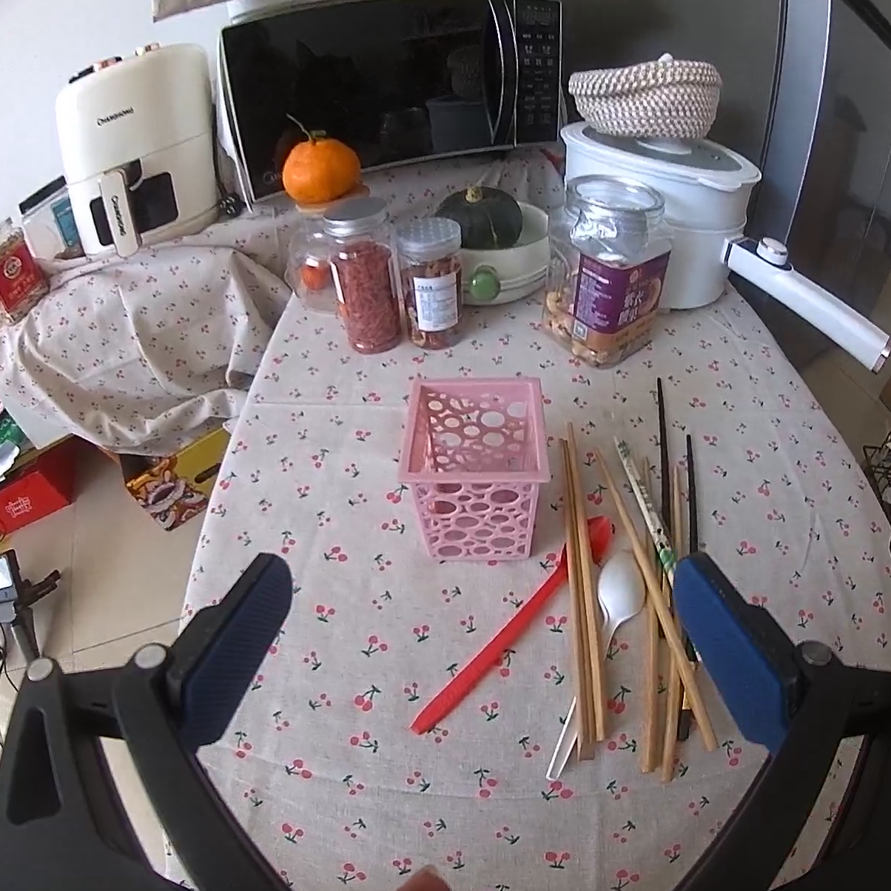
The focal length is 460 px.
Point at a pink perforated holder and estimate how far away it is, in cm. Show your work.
Position in the image: (473, 450)
Endpoints: (474, 559), (476, 379)
Size in the image = √((476 − 474)² + (559 − 379)²) = 180 px
True size ≈ 11.5 cm
Depth = focal length × true size ÷ size in the image = 460 × 11.5 ÷ 180 = 29.4 cm
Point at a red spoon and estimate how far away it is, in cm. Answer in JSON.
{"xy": [601, 527], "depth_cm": 30.1}
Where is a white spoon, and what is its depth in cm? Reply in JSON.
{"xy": [621, 584], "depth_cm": 26.6}
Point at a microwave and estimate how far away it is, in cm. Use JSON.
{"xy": [408, 76], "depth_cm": 43.1}
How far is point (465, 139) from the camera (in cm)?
52.9
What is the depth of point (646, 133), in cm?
37.2
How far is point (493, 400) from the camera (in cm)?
27.6
